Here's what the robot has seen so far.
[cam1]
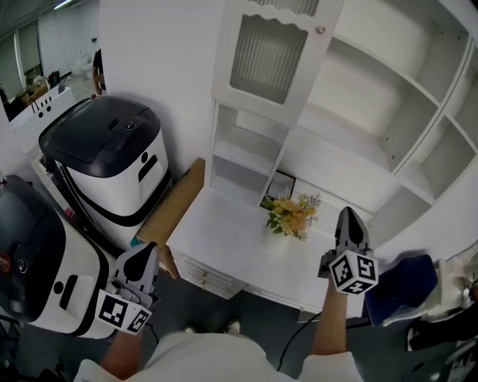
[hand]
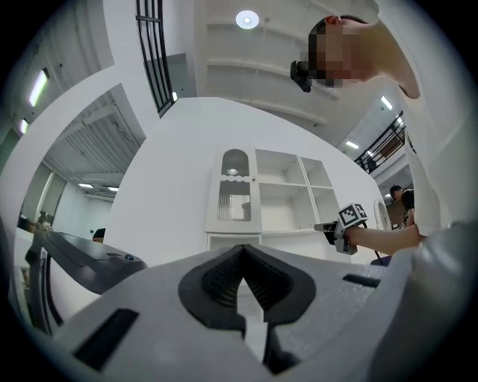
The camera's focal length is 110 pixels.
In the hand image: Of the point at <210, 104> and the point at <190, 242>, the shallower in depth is the point at <190, 242>.
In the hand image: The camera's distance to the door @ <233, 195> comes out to 650 millimetres.
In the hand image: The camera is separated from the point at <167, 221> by 761 millimetres.
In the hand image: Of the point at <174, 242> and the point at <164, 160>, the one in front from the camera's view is the point at <174, 242>.
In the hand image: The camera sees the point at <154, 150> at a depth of 1086 millimetres.
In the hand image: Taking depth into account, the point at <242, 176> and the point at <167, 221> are 656 millimetres apart.
